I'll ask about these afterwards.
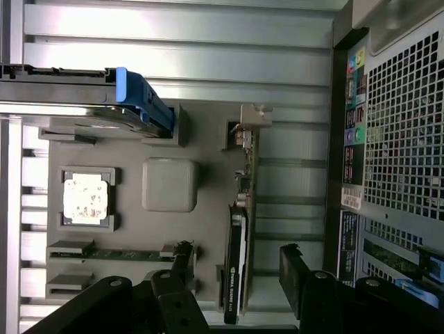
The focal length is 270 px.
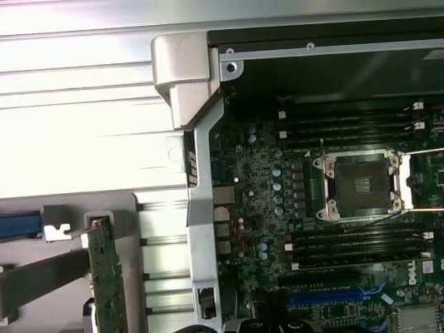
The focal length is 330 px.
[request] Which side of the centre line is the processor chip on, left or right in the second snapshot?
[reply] right
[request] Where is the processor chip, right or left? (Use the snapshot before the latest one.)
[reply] left
